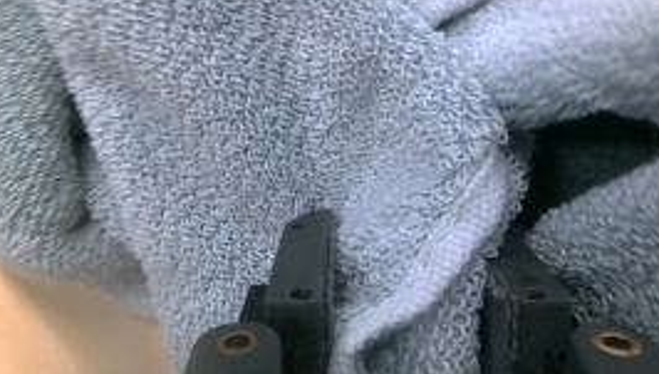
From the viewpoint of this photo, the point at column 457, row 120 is 3.4 in away.
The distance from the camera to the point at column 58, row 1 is 3.9 in.
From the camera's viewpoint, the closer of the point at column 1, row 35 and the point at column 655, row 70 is the point at column 655, row 70.
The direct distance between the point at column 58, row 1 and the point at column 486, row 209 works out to 3.2 in.
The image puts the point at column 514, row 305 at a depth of 2.8 in.
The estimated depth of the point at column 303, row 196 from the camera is 4.1 in.
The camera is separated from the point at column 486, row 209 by 3.3 in.
